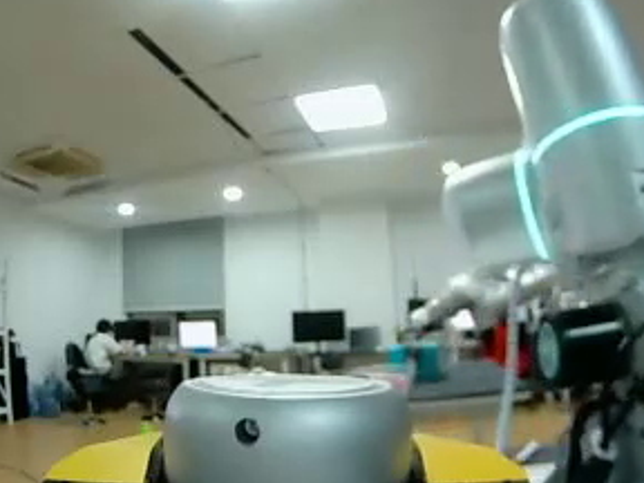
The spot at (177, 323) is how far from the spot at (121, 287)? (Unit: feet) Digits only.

3.2

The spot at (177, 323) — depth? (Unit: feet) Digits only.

17.5

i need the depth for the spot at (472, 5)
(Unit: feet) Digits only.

7.7

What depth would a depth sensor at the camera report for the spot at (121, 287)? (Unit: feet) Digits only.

18.5

